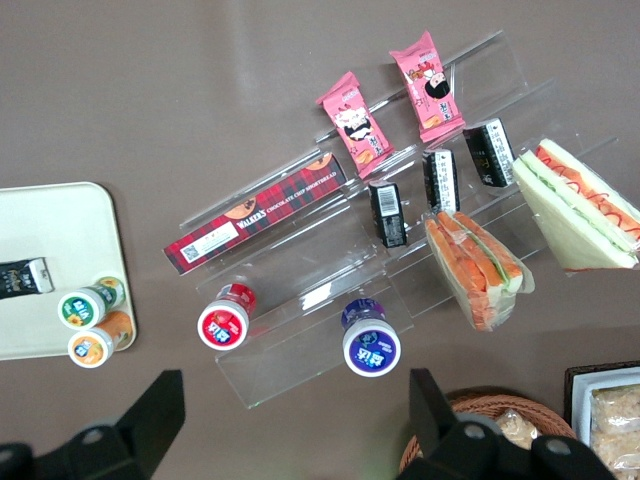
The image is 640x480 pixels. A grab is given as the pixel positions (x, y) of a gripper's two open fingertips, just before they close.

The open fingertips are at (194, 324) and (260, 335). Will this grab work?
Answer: Yes

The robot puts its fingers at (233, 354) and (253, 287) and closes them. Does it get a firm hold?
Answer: Yes

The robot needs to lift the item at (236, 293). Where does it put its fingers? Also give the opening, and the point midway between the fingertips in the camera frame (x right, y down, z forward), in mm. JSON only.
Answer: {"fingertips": [[200, 302], [256, 332]], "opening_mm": 75, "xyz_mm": [-113, 91, 454]}

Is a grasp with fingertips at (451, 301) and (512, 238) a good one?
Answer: Yes

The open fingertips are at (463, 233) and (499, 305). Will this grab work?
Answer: No

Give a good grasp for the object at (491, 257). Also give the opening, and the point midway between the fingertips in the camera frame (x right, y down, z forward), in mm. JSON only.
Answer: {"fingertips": [[445, 287], [525, 255]], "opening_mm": 78, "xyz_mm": [148, 29, 354]}

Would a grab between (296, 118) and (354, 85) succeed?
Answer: No

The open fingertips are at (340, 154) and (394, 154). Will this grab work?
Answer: No

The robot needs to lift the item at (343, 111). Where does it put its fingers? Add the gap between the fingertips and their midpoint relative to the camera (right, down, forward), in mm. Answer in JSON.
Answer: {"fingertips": [[325, 128], [370, 106]], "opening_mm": 66, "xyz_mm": [32, -164, 512]}

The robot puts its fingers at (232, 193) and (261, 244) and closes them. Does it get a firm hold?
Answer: Yes

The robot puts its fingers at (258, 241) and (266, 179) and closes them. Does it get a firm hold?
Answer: Yes

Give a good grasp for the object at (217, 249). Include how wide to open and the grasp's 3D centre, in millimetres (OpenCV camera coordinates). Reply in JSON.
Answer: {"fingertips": [[245, 191], [270, 233]], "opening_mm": 62, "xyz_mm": [-85, -35, 490]}

